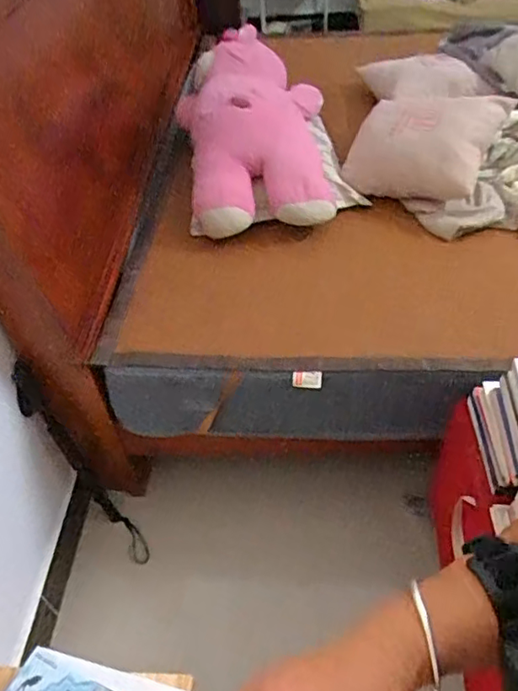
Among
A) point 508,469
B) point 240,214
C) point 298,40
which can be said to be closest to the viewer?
point 508,469

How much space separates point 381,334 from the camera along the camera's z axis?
146.2 cm

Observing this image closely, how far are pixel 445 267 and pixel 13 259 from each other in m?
0.92

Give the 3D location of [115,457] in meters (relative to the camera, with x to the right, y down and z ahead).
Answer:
(-0.320, 0.251, 1.272)

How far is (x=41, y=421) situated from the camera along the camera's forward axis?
3.873 ft

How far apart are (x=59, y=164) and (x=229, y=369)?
48.7 cm

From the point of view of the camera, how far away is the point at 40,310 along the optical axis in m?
1.03

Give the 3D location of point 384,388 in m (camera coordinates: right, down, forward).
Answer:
(0.227, 0.078, 1.032)

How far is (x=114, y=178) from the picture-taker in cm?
112.8

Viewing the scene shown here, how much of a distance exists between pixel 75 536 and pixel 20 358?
0.51 metres

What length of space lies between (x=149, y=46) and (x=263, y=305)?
2.234 feet

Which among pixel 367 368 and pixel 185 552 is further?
pixel 185 552

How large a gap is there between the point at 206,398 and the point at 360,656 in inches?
32.08

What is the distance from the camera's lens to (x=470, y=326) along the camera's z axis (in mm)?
1400

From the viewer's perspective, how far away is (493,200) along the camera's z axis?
1.35 meters

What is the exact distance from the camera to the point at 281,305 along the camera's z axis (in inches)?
55.69

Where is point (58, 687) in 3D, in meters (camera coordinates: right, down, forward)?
(-0.211, 0.360, 0.599)

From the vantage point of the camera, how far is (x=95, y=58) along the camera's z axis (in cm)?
106.3

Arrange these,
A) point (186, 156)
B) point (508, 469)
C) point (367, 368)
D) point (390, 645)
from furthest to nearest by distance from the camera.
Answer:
1. point (186, 156)
2. point (367, 368)
3. point (508, 469)
4. point (390, 645)

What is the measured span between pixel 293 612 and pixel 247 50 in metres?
1.51

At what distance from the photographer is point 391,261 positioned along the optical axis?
1.32 m

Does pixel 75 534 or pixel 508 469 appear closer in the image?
pixel 508 469

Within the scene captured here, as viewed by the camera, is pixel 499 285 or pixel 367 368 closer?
pixel 367 368
